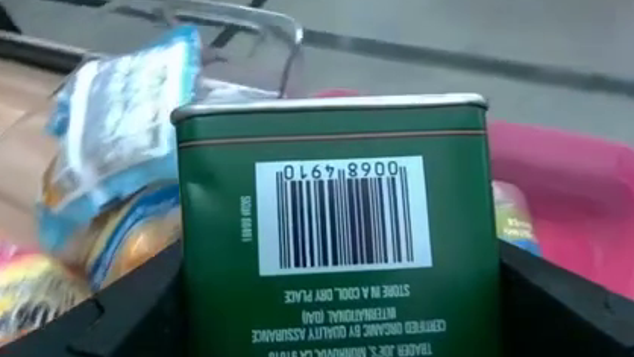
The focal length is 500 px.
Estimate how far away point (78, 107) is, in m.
0.290
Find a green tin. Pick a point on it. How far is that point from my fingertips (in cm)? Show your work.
Where the fingertips would meet: pixel (344, 263), depth ≈ 10.9 cm
Green tin: pixel (338, 228), depth ≈ 8.2 cm
Ahead = object depth - fingertip depth = 8.2 - 10.9 = -2.7 cm
Right of the fingertips ≈ -0.4 cm
Down from the fingertips ≈ -1.0 cm
Straight-line distance = √(ahead² + right² + down²) = √((-2.7)² + (-0.4)² + (-1.0)²) = 2.9 cm
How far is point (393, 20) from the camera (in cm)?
189.7
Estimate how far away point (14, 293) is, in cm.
23.7
